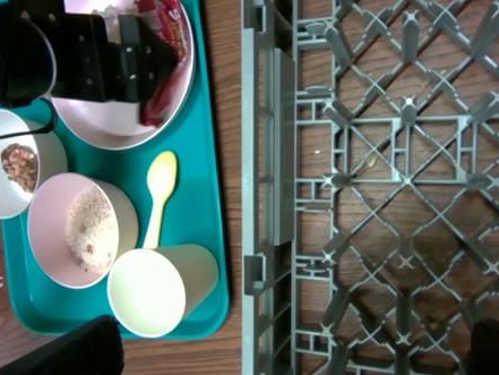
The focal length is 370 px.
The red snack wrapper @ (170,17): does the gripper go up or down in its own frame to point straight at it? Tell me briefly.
Move up.
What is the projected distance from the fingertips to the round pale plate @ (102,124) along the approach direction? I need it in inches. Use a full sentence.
To be level with the round pale plate @ (102,124), the gripper must still advance 13.0 in.
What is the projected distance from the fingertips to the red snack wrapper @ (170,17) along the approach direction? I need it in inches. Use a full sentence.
To be level with the red snack wrapper @ (170,17), the gripper must still advance 12.9 in.
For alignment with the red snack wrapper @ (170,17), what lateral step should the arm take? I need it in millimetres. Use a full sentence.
The left/right displacement of the red snack wrapper @ (170,17) relative to the tool tip is 124 mm to the left.
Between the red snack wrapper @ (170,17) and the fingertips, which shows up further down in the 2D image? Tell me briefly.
The fingertips are further down in the 2D image.
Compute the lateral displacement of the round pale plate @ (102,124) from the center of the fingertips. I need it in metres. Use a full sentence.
To be in line with the round pale plate @ (102,124), the fingertips should slide 0.215 m to the left.
